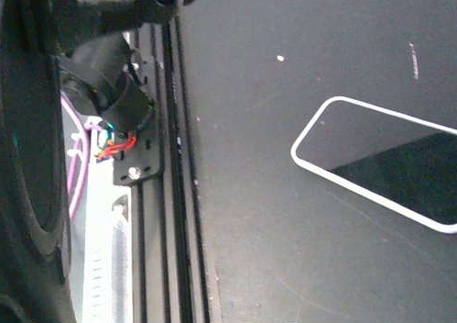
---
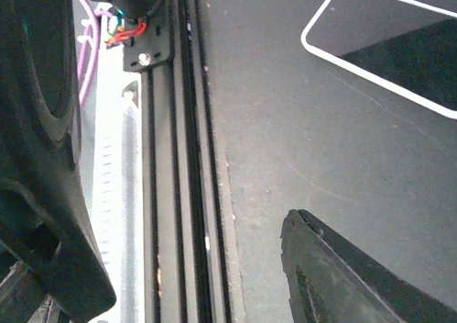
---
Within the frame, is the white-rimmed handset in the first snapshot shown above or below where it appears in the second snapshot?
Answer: Below
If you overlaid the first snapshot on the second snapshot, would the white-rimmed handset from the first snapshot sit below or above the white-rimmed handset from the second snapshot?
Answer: Below
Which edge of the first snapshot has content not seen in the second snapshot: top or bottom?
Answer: Top
